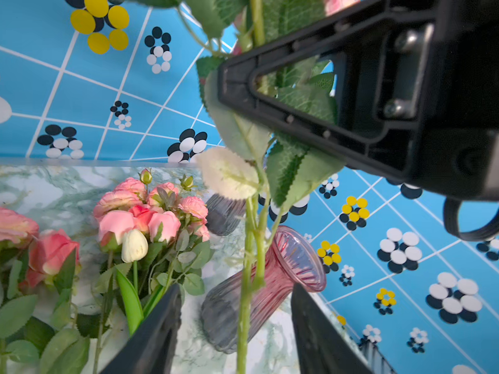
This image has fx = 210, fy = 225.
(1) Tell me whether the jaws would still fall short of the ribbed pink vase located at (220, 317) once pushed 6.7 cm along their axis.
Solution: Yes
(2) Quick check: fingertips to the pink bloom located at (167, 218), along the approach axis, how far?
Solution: I'd say 0.240 m.
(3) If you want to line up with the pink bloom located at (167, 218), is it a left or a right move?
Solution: For the pink bloom located at (167, 218), it's left.
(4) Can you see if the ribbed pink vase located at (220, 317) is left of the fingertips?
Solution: Yes
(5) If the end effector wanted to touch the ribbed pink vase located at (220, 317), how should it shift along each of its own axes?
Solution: The gripper should go 0.018 m left, 0.261 m down and 0.145 m forward.
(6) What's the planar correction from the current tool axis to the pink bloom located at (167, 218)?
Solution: In gripper coordinates, pointing the fingers straight at the pink bloom located at (167, 218) calls for a shift of 0.116 m left and 0.146 m down.
